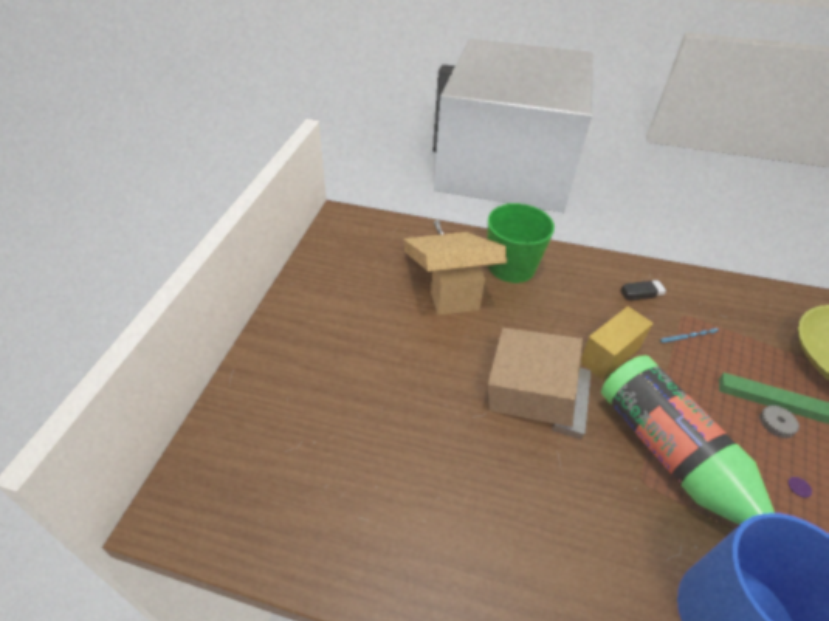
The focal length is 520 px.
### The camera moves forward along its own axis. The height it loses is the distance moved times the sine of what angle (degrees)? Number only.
48

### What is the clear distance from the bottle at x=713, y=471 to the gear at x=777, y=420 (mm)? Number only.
82

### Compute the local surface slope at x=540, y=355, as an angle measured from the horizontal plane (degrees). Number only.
10

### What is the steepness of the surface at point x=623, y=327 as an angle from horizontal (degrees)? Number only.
0

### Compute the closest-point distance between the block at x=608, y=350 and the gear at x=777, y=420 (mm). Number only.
134

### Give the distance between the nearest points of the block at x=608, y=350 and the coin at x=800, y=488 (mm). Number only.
183

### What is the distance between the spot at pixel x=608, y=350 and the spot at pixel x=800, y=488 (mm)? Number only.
211

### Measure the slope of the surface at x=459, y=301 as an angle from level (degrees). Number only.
90

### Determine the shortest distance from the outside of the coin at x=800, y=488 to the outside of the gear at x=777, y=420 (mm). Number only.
43

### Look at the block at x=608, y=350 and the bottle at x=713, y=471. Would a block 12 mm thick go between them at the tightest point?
Yes

